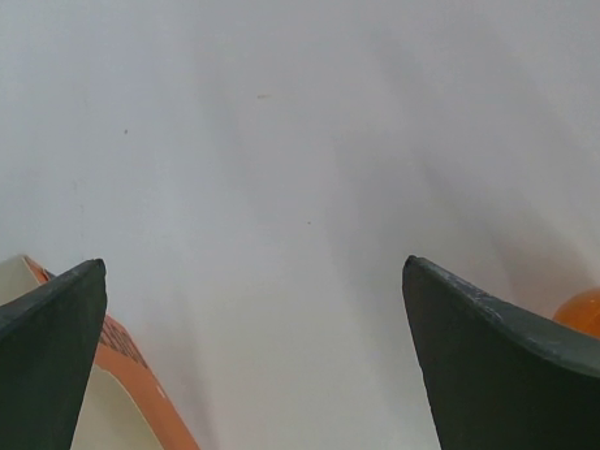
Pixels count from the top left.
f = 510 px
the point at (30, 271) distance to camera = 7 inches
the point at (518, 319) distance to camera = 4 inches
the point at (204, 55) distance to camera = 16 inches
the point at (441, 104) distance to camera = 16 inches
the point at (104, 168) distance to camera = 14 inches
